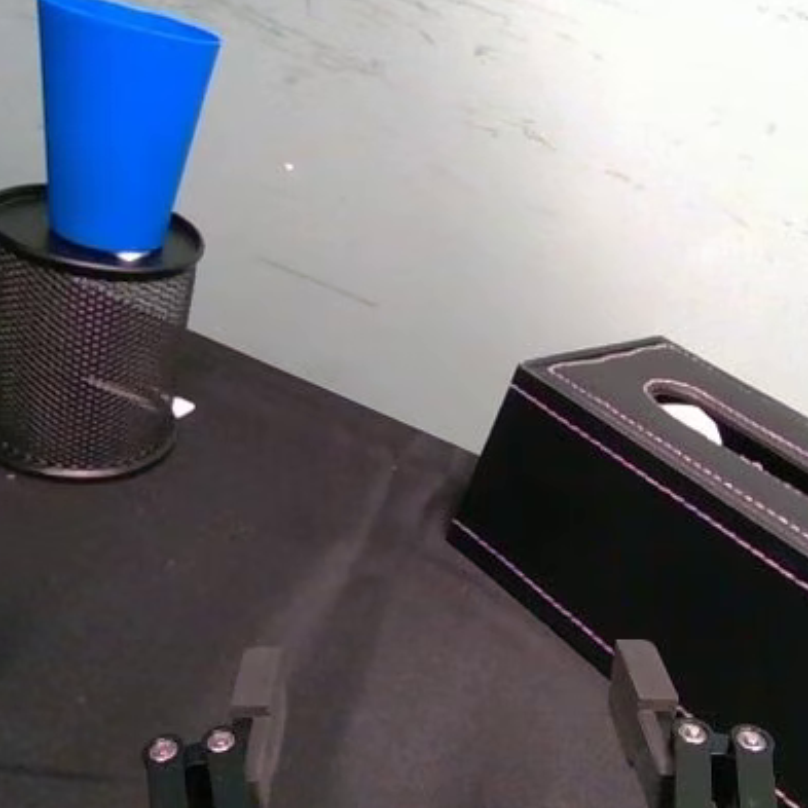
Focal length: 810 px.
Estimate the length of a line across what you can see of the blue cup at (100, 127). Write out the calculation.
Physical size ≈ 9.5 cm
Endpoints: (69, 242), (133, 6)
Size in the image = √((133 - 69)² + (242 - 6)²) = 245 px
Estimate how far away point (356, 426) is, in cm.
44.4
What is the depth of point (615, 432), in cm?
30.6
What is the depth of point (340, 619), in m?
0.314
